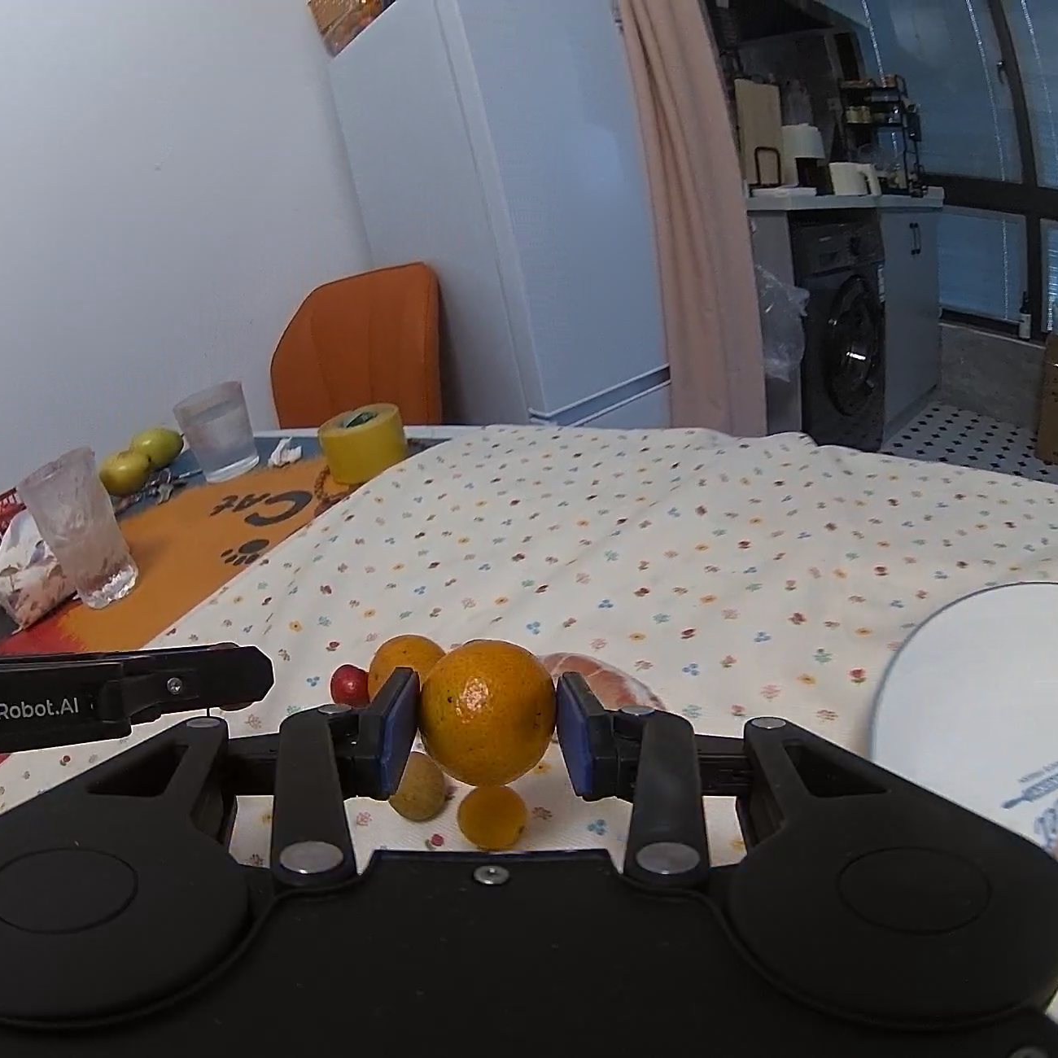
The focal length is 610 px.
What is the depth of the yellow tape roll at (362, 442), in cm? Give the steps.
Actual size ≈ 7.6 cm
Edges: (325, 457), (403, 431)
Size in pixels = √((403 - 325)² + (457 - 431)²) = 82 px
Depth = focal length · actual size / size in pixels = 610 · 7.6 / 82 = 56.5 cm
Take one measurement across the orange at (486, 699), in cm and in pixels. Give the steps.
Actual size ≈ 3.4 cm
Edges: (486, 640), (486, 784)
Size in pixels = 784 - 640 = 144 px
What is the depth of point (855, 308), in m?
1.470
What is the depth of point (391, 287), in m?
1.101
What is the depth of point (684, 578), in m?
0.327
